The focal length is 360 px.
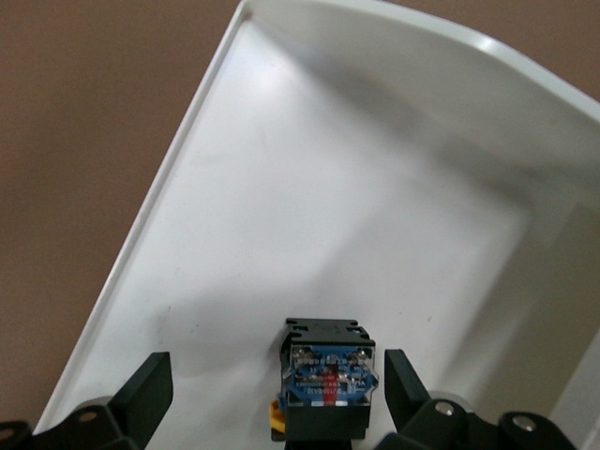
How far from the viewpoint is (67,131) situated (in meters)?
0.212

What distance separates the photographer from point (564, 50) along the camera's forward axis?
0.800 ft

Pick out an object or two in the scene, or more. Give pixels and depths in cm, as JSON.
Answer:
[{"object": "button", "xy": [330, 379], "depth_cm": 13.7}, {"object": "drawer", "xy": [309, 187], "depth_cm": 15.5}]

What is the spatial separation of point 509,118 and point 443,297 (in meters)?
0.082

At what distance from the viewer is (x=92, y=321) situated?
0.467 feet

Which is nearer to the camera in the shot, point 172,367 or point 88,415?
point 88,415

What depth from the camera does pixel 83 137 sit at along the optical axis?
0.214 metres

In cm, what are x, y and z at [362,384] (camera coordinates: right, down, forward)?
(2.3, 6.0, 13.8)

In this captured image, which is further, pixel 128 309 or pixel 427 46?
pixel 128 309

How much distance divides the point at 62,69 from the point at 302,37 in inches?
6.18

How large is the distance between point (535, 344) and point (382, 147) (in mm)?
112

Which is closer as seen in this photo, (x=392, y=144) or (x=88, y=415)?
(x=88, y=415)

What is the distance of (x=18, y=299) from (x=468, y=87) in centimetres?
26.4

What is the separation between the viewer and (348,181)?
15.6 centimetres

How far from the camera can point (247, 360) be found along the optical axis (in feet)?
0.523

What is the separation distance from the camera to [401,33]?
4.24 inches

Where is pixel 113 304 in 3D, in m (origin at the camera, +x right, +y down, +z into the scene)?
(-0.076, 0.032, 0.146)

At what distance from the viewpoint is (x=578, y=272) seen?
6.25 inches
